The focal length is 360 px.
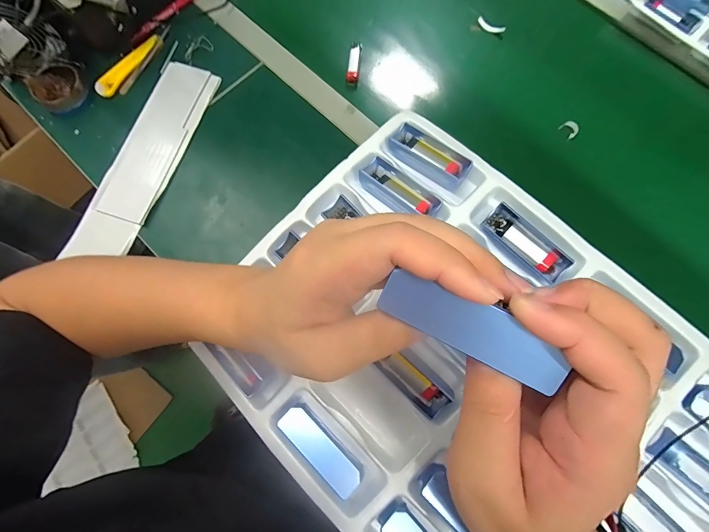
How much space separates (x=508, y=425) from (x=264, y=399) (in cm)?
21.8

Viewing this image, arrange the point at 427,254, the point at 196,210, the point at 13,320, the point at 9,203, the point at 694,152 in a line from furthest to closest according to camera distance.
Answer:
1. the point at 9,203
2. the point at 694,152
3. the point at 196,210
4. the point at 13,320
5. the point at 427,254

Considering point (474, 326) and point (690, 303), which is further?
point (690, 303)

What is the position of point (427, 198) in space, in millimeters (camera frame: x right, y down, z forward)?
(67, -62, 333)

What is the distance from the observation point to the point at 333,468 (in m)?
0.287

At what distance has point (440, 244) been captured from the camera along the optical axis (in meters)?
0.135

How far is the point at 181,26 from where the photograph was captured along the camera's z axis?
1.844 feet

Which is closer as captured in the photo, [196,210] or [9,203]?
[196,210]

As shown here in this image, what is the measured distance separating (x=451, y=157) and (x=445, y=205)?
0.176 ft

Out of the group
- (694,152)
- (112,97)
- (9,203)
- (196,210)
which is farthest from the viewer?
(9,203)

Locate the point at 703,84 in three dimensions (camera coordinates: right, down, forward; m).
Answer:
(0.546, -0.283, 0.565)

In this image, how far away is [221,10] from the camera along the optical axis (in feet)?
1.879

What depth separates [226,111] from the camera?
521mm

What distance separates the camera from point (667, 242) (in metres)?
0.609

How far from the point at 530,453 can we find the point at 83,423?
1.375 m

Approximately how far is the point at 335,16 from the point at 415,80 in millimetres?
304

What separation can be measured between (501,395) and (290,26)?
1.056 meters

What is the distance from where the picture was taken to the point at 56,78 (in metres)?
0.496

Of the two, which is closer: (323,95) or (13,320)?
(13,320)

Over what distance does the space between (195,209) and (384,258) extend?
1.355 ft

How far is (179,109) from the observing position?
51.2cm

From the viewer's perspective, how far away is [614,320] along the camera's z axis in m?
0.139

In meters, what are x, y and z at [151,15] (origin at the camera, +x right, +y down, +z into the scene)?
(-0.311, -0.384, 0.555)
